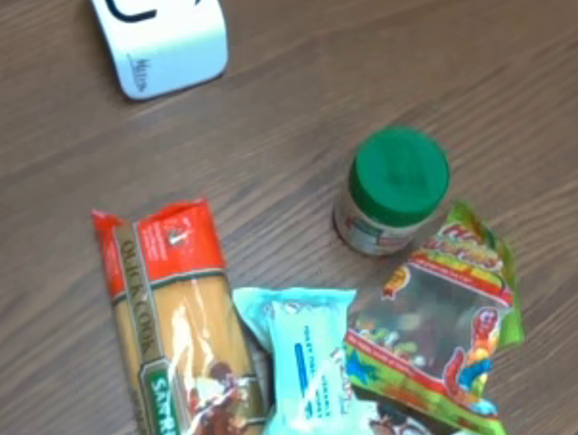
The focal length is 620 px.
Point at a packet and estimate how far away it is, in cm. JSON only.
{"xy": [431, 328], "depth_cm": 41.7}
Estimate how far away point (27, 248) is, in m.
0.447
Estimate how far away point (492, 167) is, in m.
0.531
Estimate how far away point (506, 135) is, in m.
0.544
